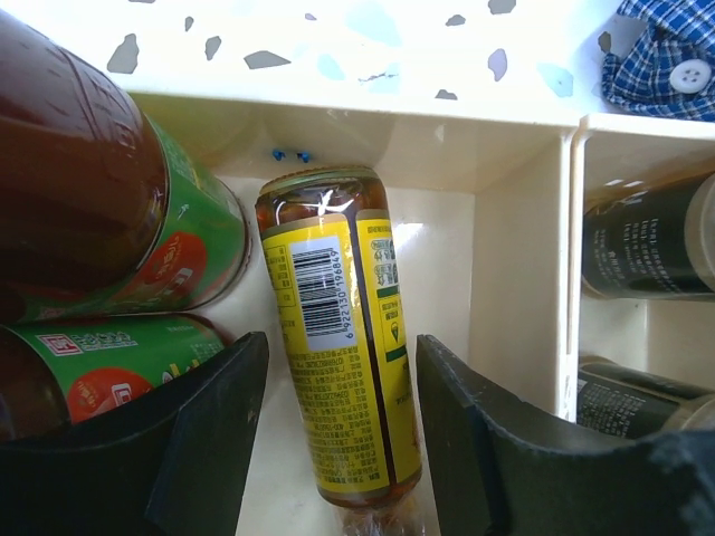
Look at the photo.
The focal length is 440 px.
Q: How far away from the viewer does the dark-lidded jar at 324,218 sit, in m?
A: approx. 0.117m
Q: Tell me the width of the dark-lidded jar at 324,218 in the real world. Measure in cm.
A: approx. 3.5cm
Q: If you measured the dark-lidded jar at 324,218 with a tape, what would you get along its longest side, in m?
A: approx. 0.098m
